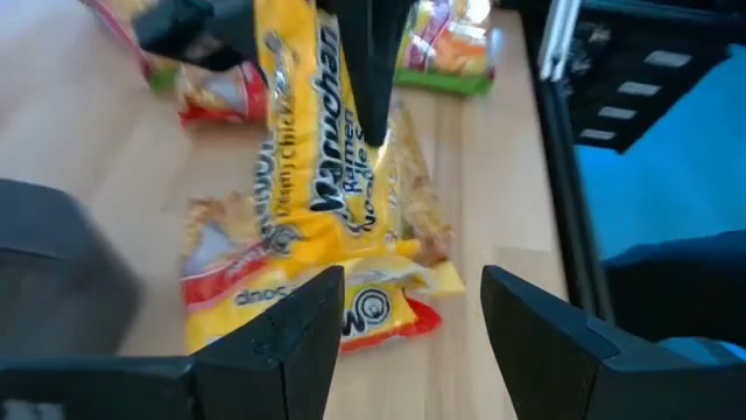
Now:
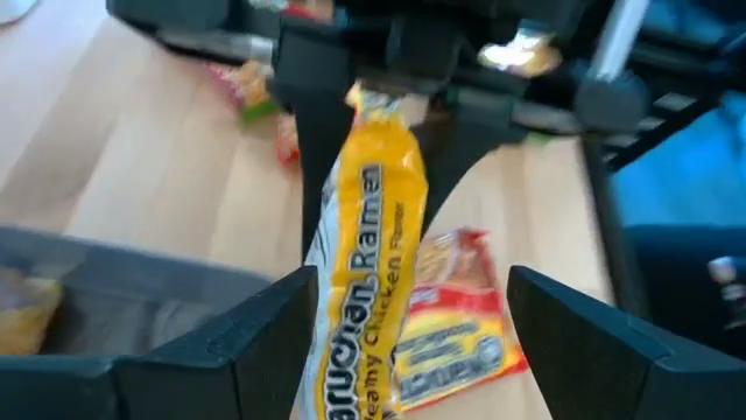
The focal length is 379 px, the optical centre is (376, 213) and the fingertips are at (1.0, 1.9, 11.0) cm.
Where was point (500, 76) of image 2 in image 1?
out of view
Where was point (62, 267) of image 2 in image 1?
out of view
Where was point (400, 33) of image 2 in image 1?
out of view
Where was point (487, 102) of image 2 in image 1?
out of view
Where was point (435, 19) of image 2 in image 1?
out of view
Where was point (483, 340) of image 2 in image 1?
[363, 292]
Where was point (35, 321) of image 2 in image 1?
out of view
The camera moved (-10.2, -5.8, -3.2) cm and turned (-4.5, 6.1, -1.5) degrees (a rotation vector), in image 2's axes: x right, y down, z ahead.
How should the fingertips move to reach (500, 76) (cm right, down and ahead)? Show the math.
In image 1: out of view, so can't triangulate
Depth by eye ≈ 14.4 cm
Right of the camera = (x - centre x) × depth / focal length = (500 - 376) × 14.4 / 379 = 4.7 cm
Down from the camera = (y - centre y) × depth / focal length = (76 - 213) × 14.4 / 379 = -5.2 cm
Offset = (right, down, depth) - fingertips = (4.7, -5.2, 14.4) - (1.0, 1.9, 11.0) = (3.7, -7.1, 3.4) cm
Between the fingers? no
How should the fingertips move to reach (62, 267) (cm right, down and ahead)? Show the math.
In image 1: out of view, so can't triangulate
Depth by eye ≈ 21.9 cm
Right of the camera ≈ -18.4 cm
Down from the camera ≈ 3.2 cm
Offset = (right, down, depth) - fingertips = (-18.4, 3.2, 21.9) - (1.0, 1.9, 11.0) = (-19.4, 1.3, 10.9) cm
Between the fingers? no
